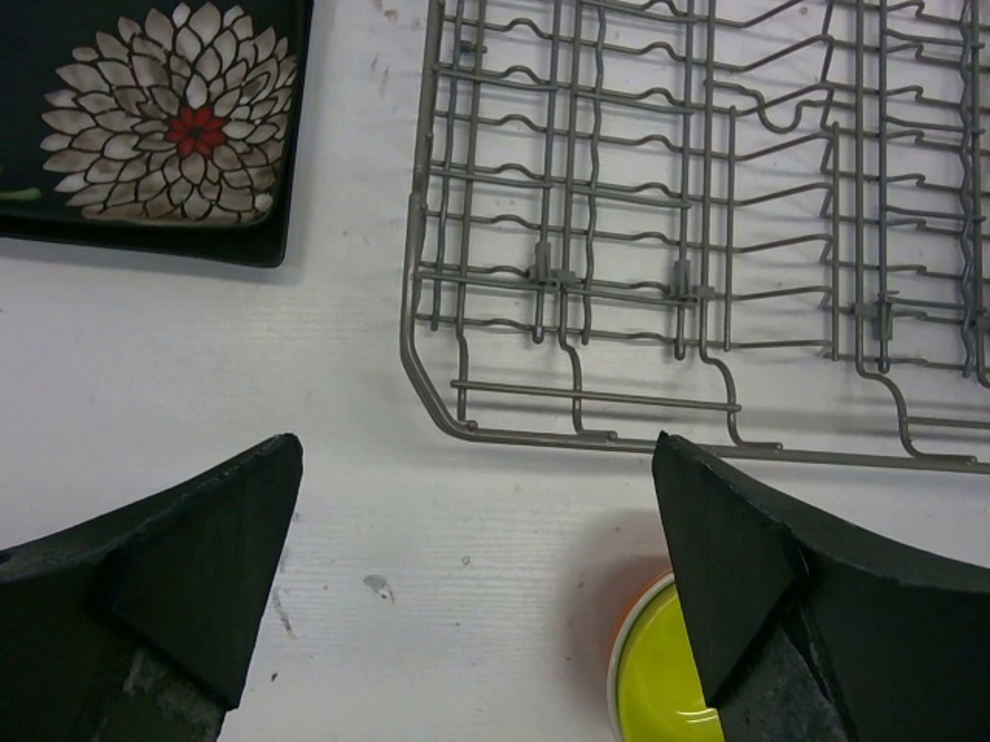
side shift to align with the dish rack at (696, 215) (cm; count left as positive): -12.4
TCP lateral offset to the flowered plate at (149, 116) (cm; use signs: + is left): 17.2
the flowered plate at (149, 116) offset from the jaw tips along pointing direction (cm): 22.2
